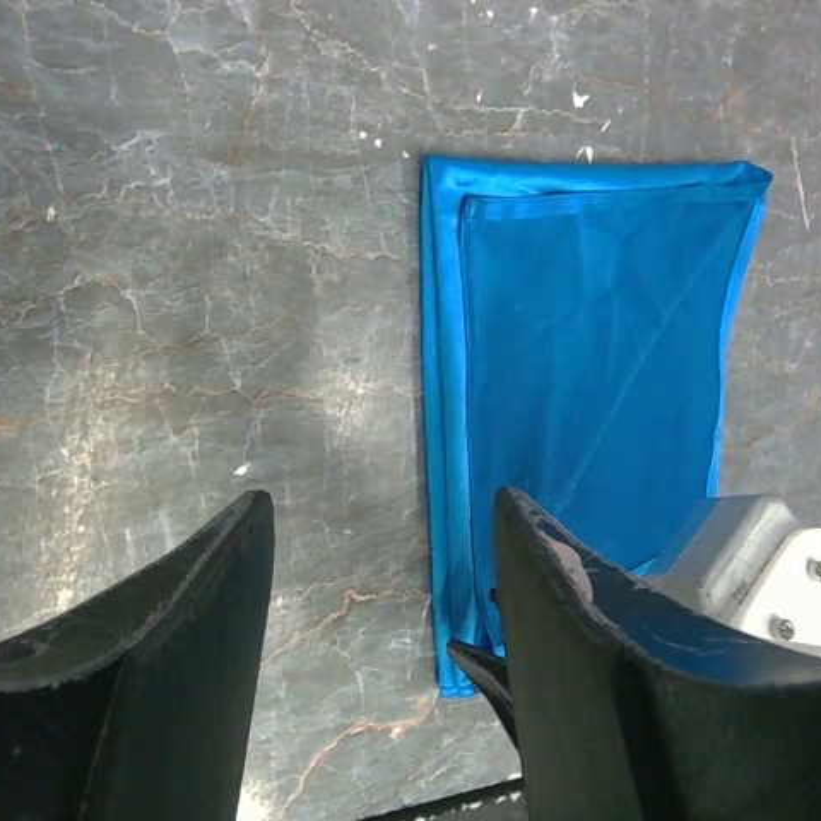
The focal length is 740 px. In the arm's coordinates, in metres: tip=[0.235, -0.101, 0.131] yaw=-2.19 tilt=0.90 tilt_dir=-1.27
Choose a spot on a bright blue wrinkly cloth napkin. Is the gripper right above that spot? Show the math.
Bright blue wrinkly cloth napkin: at (587, 257)
Where the gripper would land: (157, 409)
Offset right in the image: about 0.205 m
Offset up in the image: about 0.048 m
Image right, in the arm's axes = (cos(yaw), sin(yaw)) = (cos(-2.19), sin(-2.19)) = (-0.580, -0.814)
Image up, in the arm's axes = (-sin(yaw), cos(yaw)) = (0.814, -0.580)
Move = offset right * image right + offset up * image up = 0.205 * (-0.580, -0.814) + 0.048 * (0.814, -0.580) = (-0.080, -0.195) m
New position = tip + move = (0.235, -0.101) + (-0.080, -0.195) = (0.155, -0.296) m
Length of the move = sqrt((-0.080)^2 + (-0.195)^2) = 0.211 m
Lined up (within 0.02 m)? 0.211 >= 0.02, so no
